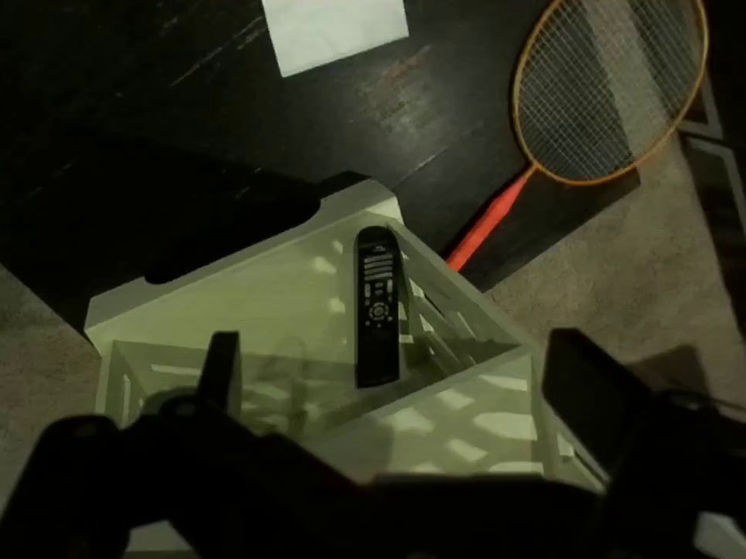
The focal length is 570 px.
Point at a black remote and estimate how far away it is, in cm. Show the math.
Pixel: (379, 255)
Edges: (357, 307), (397, 307)
Apparent size = 397 - 357 = 40 px
True size ~ 5.1 cm
Distance = focal length * true size / apparent size = 570 * 5.1 / 40 = 72.7 cm
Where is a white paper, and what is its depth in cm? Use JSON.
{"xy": [324, 29], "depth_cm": 68.8}
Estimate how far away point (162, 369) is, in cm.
73.6
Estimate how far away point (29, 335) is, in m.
1.240
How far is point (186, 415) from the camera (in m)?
0.113
